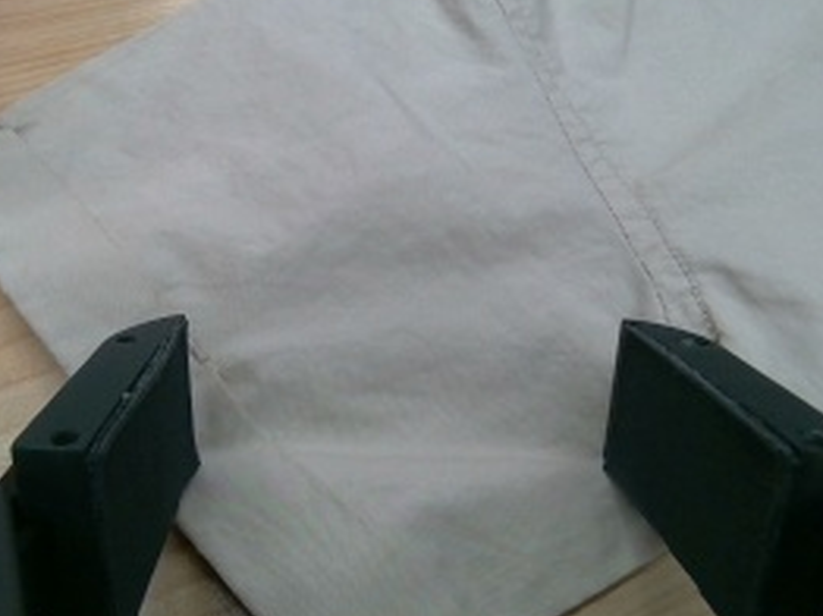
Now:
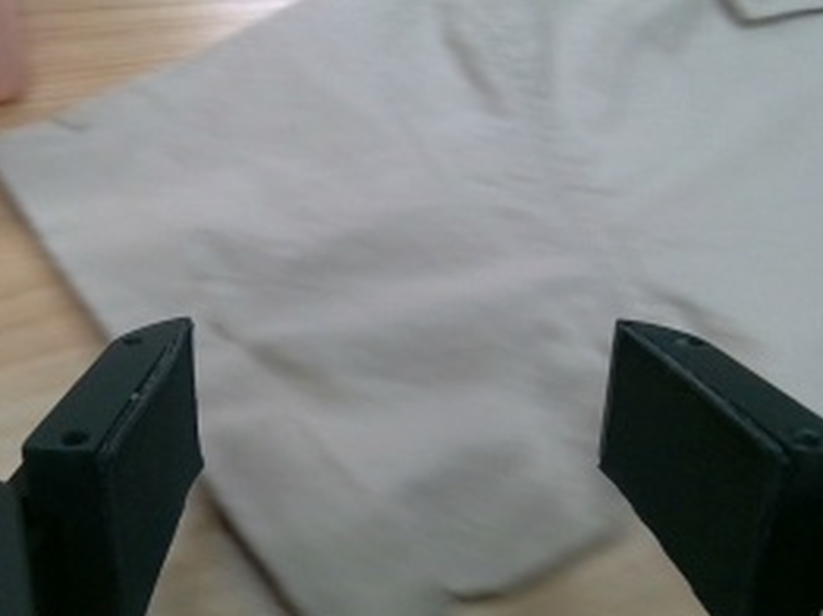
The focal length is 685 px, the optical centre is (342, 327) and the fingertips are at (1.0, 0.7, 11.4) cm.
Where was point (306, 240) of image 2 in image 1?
[280, 231]
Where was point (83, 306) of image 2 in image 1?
[35, 332]
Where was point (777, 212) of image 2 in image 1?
out of view
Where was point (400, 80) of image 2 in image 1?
[376, 34]
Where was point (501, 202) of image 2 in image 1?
[501, 164]
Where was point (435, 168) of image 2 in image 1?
[422, 130]
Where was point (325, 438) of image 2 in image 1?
[318, 468]
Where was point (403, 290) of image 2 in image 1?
[395, 282]
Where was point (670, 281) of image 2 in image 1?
[706, 243]
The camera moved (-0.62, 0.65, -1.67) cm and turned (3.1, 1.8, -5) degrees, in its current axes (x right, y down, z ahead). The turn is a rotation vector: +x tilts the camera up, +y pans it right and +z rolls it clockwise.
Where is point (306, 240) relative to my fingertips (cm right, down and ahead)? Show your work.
Same point in image 1: (280, 231)
Lens distortion: small
Without the rotation = (280, 231) rotated by (-3.1, -1.8, 5) degrees = (266, 262)
Parallax in x = 266 - 306 = -40 px
Pixels from centre = 266 - 342 = -76 px
Depth = (focal length * move right - pixels from centre * move ahead) / parallax = (685 * (-0.62) - (-76) * (-1.67)) / (-40) = (-424.7 - 126.92) / (-40) = -551.62 / (-40) = 13.8 cm
Right of the camera = (x - centre x) * depth / focal length = (306 - 342) * 13.8 / 685 = -0.7 cm
Down from the camera = (y - centre y) * depth / focal length = (240 - 327) * 13.8 / 685 = -1.8 cm
From the fingertips = (right, down, depth) - fingertips = (-0.7, -1.8, 13.8) - (1.0, 0.7, 11.4) = (-1.7, -2.5, 2.4) cm
Between the fingers? no
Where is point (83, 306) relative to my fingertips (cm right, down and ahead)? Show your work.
Same point in image 1: (35, 332)
Lens distortion: small
Without the rotation = (35, 332) rotated by (-3.1, -1.8, 5) degrees = (8, 341)
Parallax in x = 8 - 83 = -75 px
Pixels from centre = 8 - 342 = -334 px
Depth = (focal length * move right - pixels from centre * move ahead) / parallax = (685 * (-0.62) - (-334) * (-1.67)) / (-75) = (-424.7 - 557.78) / (-75) = -982.48 / (-75) = 13.1 cm
Right of the camera = (x - centre x) * depth / focal length = (83 - 342) * 13.1 / 685 = -5.0 cm
Down from the camera = (y - centre y) * depth / focal length = (306 - 327) * 13.1 / 685 = -0.4 cm
From the fingertips = (right, down, depth) - fingertips = (-5.0, -0.4, 13.1) - (1.0, 0.7, 11.4) = (-6.0, -1.1, 1.7) cm
Between the fingers? no
